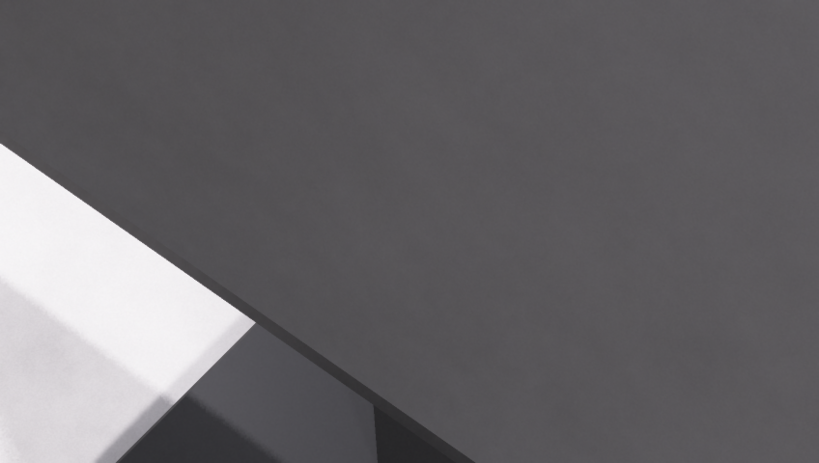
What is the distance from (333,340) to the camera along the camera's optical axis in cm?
93.3

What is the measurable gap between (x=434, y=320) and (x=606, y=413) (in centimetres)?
7.0

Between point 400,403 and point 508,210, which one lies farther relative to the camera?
point 400,403

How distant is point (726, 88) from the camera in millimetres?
663

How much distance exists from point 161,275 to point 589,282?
340mm

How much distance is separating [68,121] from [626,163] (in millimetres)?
300

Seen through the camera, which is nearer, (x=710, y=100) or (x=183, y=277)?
(x=710, y=100)

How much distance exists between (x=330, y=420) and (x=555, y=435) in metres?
0.184

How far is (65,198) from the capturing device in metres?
1.107

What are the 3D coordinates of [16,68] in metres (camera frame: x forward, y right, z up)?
(0.958, -0.140, 0.058)

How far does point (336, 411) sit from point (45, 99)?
172 millimetres

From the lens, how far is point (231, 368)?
1.046 metres

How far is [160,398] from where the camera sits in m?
1.051

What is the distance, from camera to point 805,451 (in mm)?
762

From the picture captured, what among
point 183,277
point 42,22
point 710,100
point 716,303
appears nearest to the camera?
point 710,100

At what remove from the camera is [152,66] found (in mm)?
880

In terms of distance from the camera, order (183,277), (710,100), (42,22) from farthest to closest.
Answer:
(183,277), (42,22), (710,100)

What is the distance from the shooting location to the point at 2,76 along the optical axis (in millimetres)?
972

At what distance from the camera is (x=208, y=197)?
92.2cm

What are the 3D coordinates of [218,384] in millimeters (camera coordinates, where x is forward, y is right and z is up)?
(1042, -74, -60)

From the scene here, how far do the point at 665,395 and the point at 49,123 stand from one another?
286 millimetres

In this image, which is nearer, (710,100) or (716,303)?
(710,100)

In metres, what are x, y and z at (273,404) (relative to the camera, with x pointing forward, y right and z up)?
(1.036, -0.052, -0.067)
